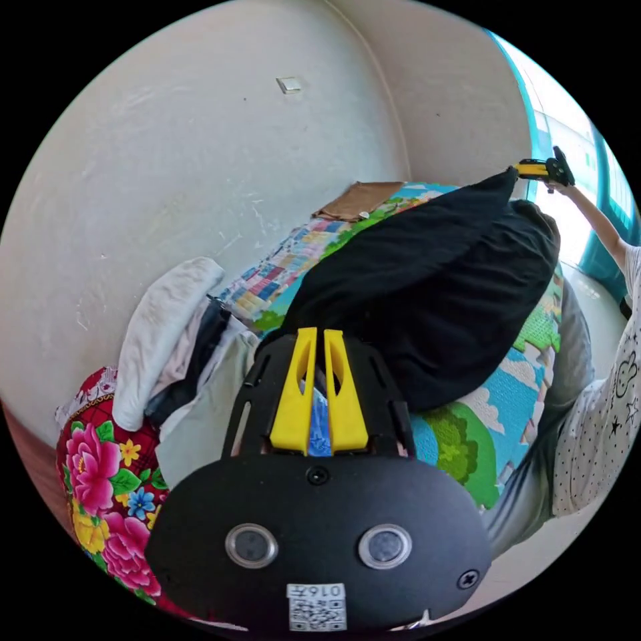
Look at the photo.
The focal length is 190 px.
Q: Does the spot at pixel (367, 177) appear closer to the camera than the spot at pixel (179, 246) in this picture?
A. No
B. Yes
A: A
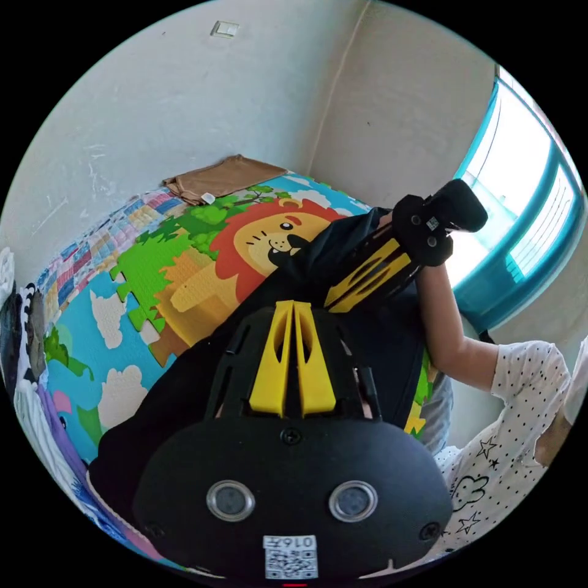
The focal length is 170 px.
Q: Does the spot at pixel (397, 193) appear closer to the camera than the spot at pixel (288, 241) in this picture?
A. Yes
B. No
A: B
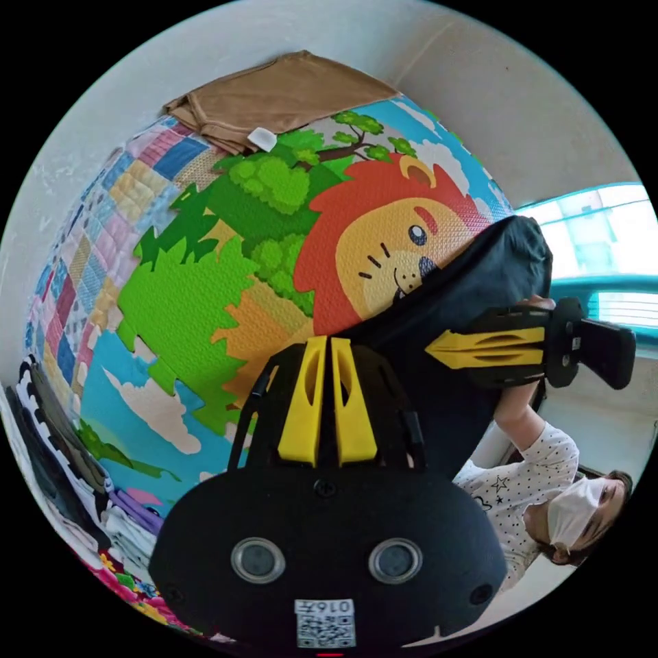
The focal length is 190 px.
Q: Does the spot at pixel (250, 343) appear closer to the camera than the spot at pixel (457, 436) in this picture?
A. Yes
B. No
A: A
